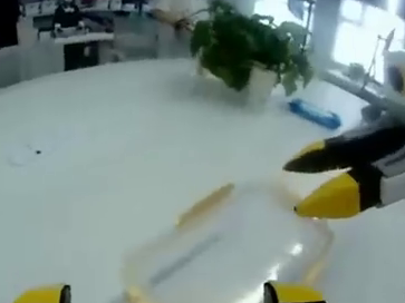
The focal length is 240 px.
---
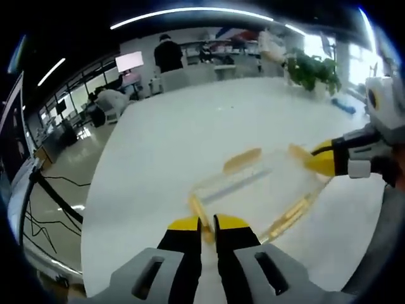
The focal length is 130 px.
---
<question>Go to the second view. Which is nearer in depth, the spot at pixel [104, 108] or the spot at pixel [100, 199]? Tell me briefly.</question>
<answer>The spot at pixel [100, 199] is the nearer one.</answer>
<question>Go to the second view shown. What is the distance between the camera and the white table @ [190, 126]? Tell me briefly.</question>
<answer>That's 412 millimeters.</answer>
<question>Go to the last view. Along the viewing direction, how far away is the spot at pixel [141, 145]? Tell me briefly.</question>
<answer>It's roughly 374 millimeters from the lens.</answer>
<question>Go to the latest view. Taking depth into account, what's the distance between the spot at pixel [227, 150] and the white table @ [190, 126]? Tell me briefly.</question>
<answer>roughly 167 millimeters</answer>
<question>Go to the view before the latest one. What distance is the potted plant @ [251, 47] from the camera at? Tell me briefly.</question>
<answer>About 557 millimeters from the camera.</answer>
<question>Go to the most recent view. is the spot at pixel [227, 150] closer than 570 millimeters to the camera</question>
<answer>Yes.</answer>
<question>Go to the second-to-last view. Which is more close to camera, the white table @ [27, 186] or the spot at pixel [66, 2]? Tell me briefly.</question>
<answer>The white table @ [27, 186] is closer to the camera.</answer>
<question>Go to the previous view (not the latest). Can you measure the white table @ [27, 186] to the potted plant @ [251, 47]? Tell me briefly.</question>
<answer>Approximately 569 millimeters.</answer>
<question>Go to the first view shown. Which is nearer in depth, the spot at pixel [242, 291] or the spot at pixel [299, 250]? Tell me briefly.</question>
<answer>The spot at pixel [242, 291] sits closer.</answer>
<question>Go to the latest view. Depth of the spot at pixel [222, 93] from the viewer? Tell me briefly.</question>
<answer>Around 680 millimeters.</answer>
